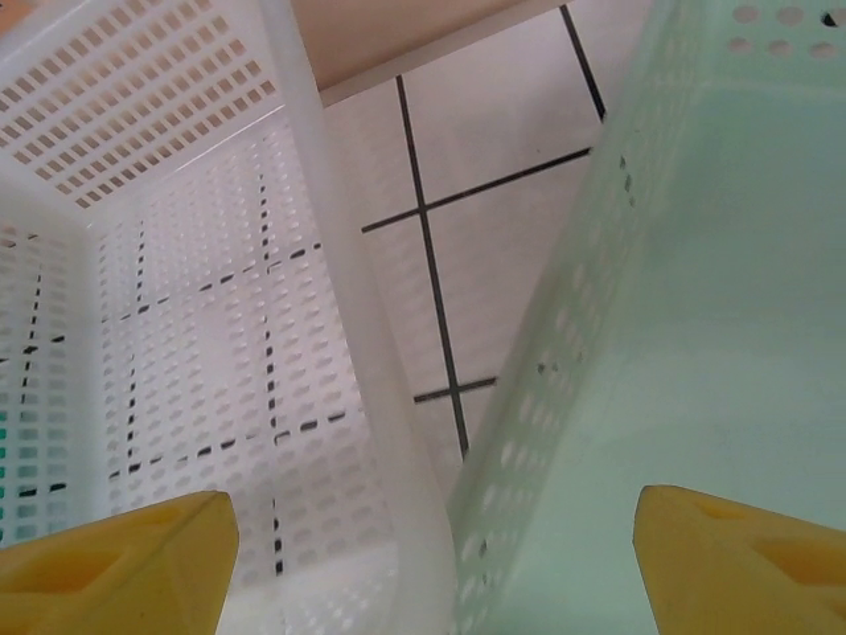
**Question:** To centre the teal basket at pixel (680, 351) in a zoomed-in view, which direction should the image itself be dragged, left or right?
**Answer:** left

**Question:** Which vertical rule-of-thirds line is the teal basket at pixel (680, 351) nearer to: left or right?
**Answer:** right

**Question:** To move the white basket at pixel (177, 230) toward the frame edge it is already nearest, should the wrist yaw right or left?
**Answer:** right

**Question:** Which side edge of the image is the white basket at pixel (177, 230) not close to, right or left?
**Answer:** right

